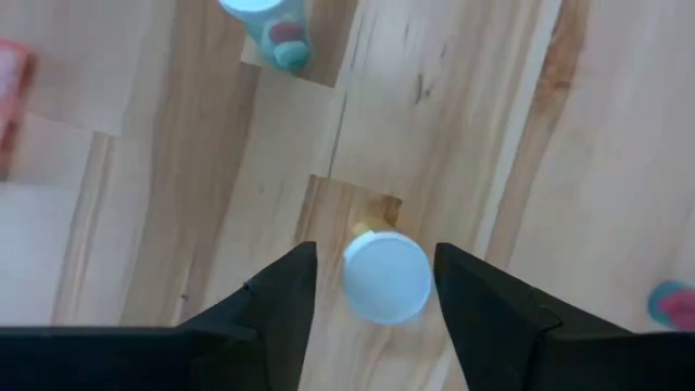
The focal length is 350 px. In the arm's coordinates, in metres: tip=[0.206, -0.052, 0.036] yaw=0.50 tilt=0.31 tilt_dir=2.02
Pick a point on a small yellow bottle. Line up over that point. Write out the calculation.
Small yellow bottle: pixel (386, 276)
Spot straight below the gripper: (382, 259)
Gap right in the picture ≈ 0.001 m
Gap up in the picture ≈ -0.003 m
Picture right, in the arm's axes = (cos(yaw), sin(yaw)) = (cos(0.50), sin(0.50)) = (0.878, 0.479)
Picture up, in the arm's axes = (-sin(yaw), cos(yaw)) = (-0.479, 0.878)
Move = gap right × picture right + gap up × picture up = 0.001 × (0.878, 0.479) + (-0.003) × (-0.479, 0.878) = (0.002, -0.002) m
Goal = tip + move = (0.206, -0.052) + (0.002, -0.002) = (0.208, -0.054) m
Length of the move = √(0.002² + (-0.002)²) = 0.003 m
Lined up to begin with (within 0.02 m)? 0.003 < 0.02, so yes
